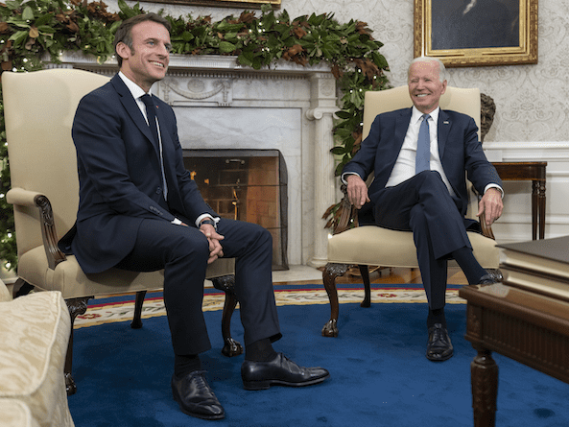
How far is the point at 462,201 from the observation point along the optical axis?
2.68 m

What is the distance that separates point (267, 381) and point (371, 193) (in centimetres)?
119

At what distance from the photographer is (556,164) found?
4.48 m

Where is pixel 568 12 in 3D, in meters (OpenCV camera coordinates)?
(2.13, -1.51, 4.38)

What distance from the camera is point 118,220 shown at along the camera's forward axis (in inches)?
76.8

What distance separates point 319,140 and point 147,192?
229 cm

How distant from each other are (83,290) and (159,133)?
62cm

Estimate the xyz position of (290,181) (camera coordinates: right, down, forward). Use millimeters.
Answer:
(43, -235, 4351)

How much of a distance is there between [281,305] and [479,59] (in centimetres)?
259

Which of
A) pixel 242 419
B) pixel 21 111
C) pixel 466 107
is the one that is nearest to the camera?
pixel 242 419

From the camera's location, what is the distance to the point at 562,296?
3.25ft

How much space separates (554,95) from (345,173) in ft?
8.28

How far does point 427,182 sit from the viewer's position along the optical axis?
2.42m

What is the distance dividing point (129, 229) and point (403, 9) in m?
3.33

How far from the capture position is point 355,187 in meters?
2.66

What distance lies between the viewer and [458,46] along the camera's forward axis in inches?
176

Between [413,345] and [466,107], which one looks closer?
[413,345]

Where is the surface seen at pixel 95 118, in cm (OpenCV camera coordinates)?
(-64, -32, 200)

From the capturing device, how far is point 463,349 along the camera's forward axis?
234 cm

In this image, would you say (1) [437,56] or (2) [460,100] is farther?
(1) [437,56]

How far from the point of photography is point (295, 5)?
14.1 ft

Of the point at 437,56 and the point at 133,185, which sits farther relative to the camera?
the point at 437,56

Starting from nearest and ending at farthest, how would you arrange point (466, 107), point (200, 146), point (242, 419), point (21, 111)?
point (242, 419) → point (21, 111) → point (466, 107) → point (200, 146)
